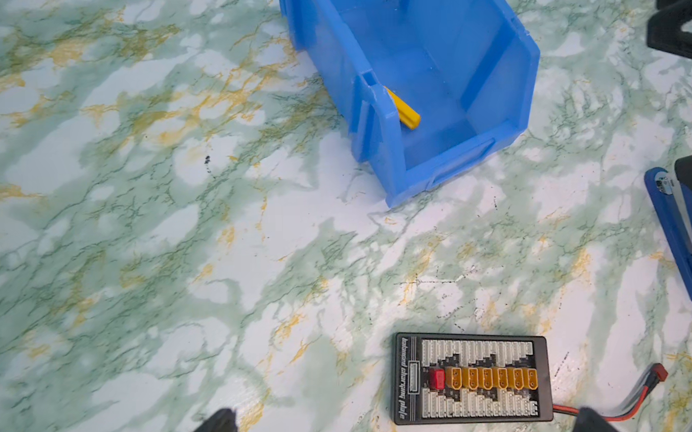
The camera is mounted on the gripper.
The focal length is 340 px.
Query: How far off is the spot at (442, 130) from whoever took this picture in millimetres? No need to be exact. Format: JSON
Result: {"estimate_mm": 372}
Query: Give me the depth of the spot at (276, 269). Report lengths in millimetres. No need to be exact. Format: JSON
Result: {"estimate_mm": 321}
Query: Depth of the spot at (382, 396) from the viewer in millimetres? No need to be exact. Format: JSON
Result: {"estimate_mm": 290}
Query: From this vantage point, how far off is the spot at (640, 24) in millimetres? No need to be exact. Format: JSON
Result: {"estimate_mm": 451}
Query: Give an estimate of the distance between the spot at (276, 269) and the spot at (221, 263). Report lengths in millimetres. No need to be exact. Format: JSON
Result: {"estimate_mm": 47}
